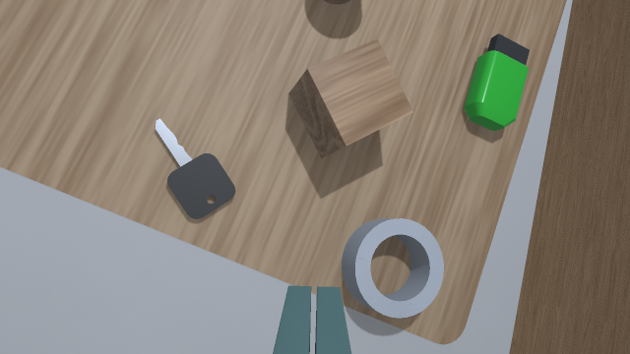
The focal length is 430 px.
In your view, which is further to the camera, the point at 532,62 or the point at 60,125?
the point at 532,62

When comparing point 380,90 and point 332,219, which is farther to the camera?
point 332,219

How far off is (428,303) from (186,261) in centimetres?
11.9

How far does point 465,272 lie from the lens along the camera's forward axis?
239 millimetres

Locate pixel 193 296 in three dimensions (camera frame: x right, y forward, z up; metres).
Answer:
(-0.057, 0.198, -0.056)

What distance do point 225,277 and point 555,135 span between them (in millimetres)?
1152

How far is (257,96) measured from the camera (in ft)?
0.710

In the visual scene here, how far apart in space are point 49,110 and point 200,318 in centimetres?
11.5

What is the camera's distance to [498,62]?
24.0cm

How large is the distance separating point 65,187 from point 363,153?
143 mm

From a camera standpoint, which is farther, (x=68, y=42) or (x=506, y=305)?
(x=506, y=305)

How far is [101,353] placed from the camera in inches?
7.31

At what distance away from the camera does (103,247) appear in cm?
19.0

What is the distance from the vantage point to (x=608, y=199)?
115.1 cm

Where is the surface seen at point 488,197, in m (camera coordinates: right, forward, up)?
(0.101, 0.249, -0.012)

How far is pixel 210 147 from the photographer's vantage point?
0.207 m

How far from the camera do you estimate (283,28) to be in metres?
0.224
